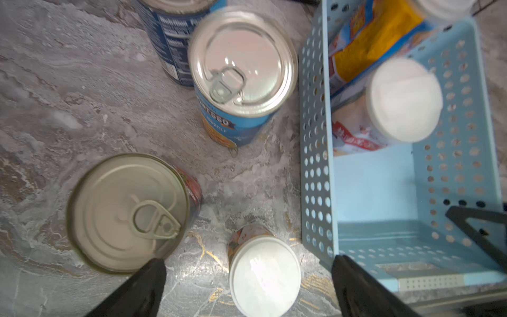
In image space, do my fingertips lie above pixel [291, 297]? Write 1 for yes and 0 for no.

1

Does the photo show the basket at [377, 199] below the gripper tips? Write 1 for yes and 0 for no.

0

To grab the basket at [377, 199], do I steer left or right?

right

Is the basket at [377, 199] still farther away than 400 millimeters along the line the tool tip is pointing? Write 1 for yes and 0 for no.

0

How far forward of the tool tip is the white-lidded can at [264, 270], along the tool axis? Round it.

roughly 4 centimeters

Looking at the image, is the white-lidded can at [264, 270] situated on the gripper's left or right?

right

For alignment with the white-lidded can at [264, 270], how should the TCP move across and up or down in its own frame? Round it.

1 centimeter to the right, 6 centimeters down

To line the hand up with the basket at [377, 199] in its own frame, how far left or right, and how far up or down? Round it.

19 centimeters right / 8 centimeters down

